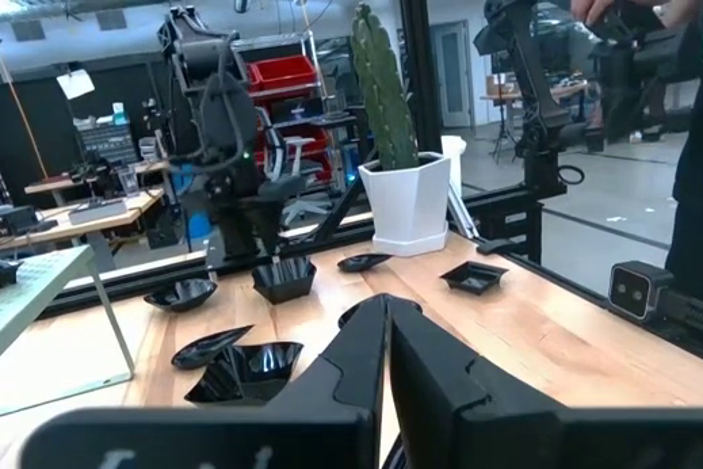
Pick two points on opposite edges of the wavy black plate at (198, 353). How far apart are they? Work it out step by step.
Real size ≈ 9.7 cm
Edges: (175, 365), (251, 328)
Size in the image = sqrt((251 - 175)^2 + (365 - 328)^2) = 85 px
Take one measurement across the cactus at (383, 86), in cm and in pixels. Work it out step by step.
Real size ≈ 5.6 cm
Edges: (363, 92), (399, 82)
Size in the image = sqrt((399 - 363)^2 + (92 - 82)^2) = 37 px
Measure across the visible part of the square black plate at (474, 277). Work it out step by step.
Real size ≈ 6.6 cm
Edges: (449, 272), (497, 283)
Size in the image = sqrt((497 - 449)^2 + (283 - 272)^2) = 49 px
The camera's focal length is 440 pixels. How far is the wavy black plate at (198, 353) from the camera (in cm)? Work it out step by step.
Distance = focal length * real size / size in the image = 440 * 9.7 / 85 = 50.2 cm
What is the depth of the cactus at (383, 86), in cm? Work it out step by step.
Distance = focal length * real size / size in the image = 440 * 5.6 / 37 = 66.6 cm
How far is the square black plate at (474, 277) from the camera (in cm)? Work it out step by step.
Distance = focal length * real size / size in the image = 440 * 6.6 / 49 = 59.3 cm
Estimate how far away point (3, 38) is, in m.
3.152
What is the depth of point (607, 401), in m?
0.337
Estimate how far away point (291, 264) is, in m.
0.644
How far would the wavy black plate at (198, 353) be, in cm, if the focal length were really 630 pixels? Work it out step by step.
Distance = focal length * real size / size in the image = 630 * 9.7 / 85 = 71.9 cm
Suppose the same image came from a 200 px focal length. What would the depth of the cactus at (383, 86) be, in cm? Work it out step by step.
Distance = focal length * real size / size in the image = 200 * 5.6 / 37 = 30.3 cm
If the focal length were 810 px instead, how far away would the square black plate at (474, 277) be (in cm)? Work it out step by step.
Distance = focal length * real size / size in the image = 810 * 6.6 / 49 = 109.1 cm
